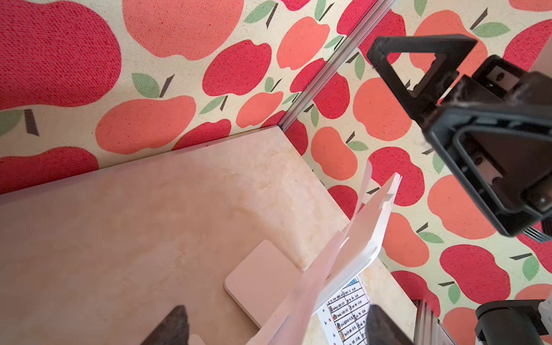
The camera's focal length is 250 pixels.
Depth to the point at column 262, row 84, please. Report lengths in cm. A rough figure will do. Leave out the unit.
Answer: 64
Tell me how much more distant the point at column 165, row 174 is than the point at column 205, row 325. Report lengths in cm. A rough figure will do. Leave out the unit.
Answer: 11
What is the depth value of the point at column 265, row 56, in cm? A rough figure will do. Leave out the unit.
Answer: 55
